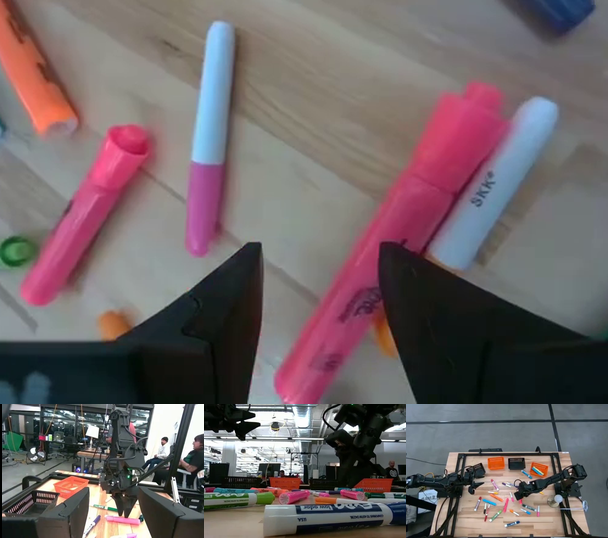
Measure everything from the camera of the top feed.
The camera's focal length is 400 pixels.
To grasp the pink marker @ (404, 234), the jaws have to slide right.
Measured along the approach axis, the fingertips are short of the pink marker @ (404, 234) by 0.7cm.
